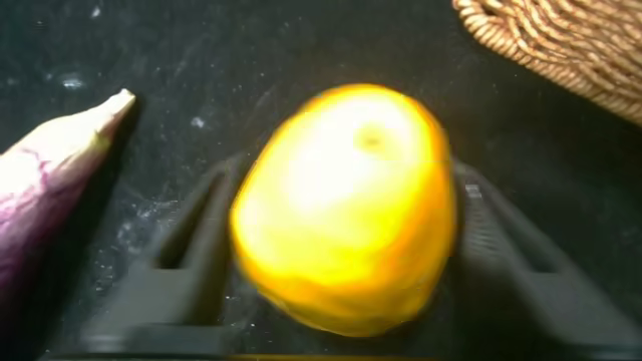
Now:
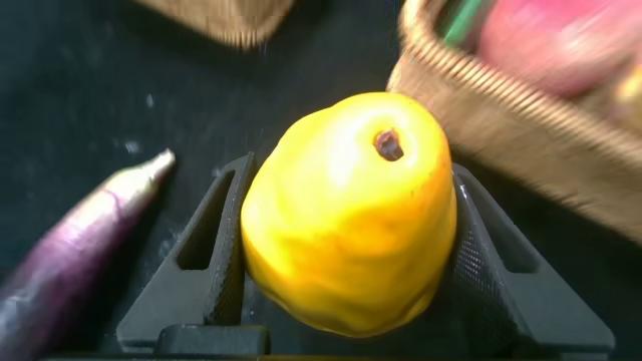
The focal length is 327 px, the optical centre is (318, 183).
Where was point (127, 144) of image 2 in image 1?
[65, 81]
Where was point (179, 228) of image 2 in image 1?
[146, 203]
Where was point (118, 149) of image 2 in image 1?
[50, 85]
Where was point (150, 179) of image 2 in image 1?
[97, 133]
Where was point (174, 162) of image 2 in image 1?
[133, 107]
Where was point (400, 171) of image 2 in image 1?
moved
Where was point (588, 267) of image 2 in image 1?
out of view
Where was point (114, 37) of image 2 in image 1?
out of view
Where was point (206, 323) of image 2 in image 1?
on the gripper
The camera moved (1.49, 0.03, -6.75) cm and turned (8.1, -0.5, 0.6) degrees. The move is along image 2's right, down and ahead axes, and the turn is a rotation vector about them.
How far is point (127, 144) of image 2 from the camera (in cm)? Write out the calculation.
In image 1: (65, 81)
Lens distortion: small
Corrected for the turn = (65, 81) rotated by (-8.1, 0.5, -0.6) degrees = (77, 133)
Shift in x = 77 - 127 = -50 px
Pixels from centre = 77 - 318 = -241 px
Depth = (focal length * move right - pixels from centre * move ahead) / shift = (327 * 1.49 - (-241) * (-6.75)) / (-50) = (487.23 - 1626.75) / (-50) = -1139.52 / (-50) = 22.8 cm
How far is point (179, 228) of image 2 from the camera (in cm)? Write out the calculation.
In image 1: (146, 203)
Lens distortion: small
Corrected for the turn = (146, 203) rotated by (-8.1, 0.5, -0.6) degrees = (147, 252)
Shift in x = 147 - 179 = -32 px
Pixels from centre = 147 - 318 = -171 px
Depth = (focal length * move right - pixels from centre * move ahead) / shift = (327 * 1.49 - (-171) * (-6.75)) / (-32) = (487.23 - 1154.25) / (-32) = -667.02 / (-32) = 20.8 cm
